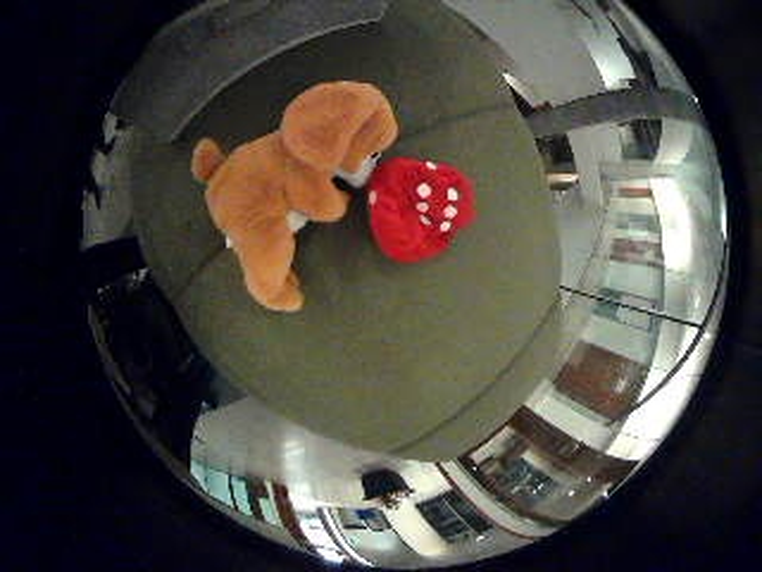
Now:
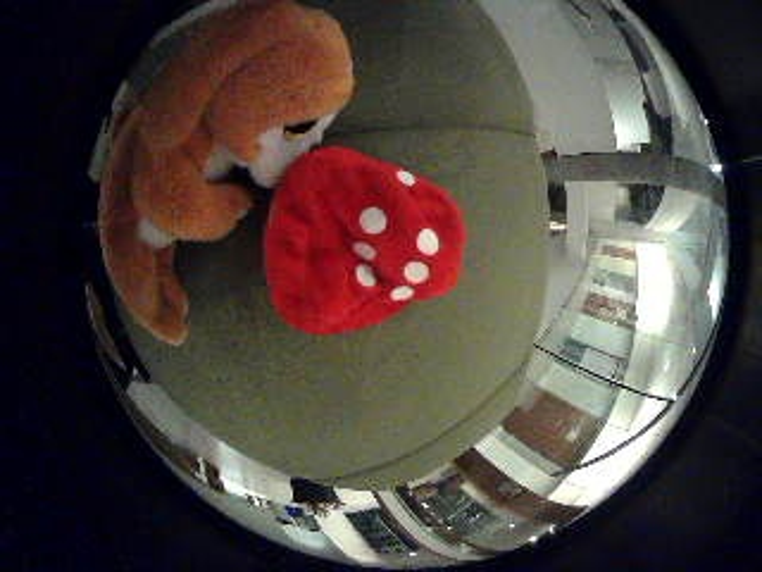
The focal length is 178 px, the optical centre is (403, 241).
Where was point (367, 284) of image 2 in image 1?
[427, 224]
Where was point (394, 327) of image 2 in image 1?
[441, 267]
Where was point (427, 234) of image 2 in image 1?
[451, 190]
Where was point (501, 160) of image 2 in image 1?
[488, 134]
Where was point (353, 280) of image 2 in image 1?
[421, 223]
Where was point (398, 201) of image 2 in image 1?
[433, 178]
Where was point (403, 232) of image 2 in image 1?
[439, 192]
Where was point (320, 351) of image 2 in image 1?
[396, 293]
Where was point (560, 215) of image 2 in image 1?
[569, 166]
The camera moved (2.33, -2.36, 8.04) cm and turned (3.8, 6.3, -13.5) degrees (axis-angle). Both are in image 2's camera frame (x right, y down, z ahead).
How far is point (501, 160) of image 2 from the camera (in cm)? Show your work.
Match in image 1: (488, 134)
Lens distortion: too large to triangulate
Depth: about 20.2 cm
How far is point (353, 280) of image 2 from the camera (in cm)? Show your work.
Match in image 1: (421, 223)
Lens distortion: small
Corrected for the turn = (421, 223) rotated by (-3.8, -6.3, 13.5) degrees = (404, 237)
Parallax in x = 404 - 353 = 51 px
Pixels from centre = 404 - 403 = 1 px
Depth = (focal length * move right - pixels from centre * move ahead) / parallax = (178 * 2.33 - 1 * 8.04) / 51 = (414.74 - 8.04) / 51 = 406.7 / 51 = 8.0 cm
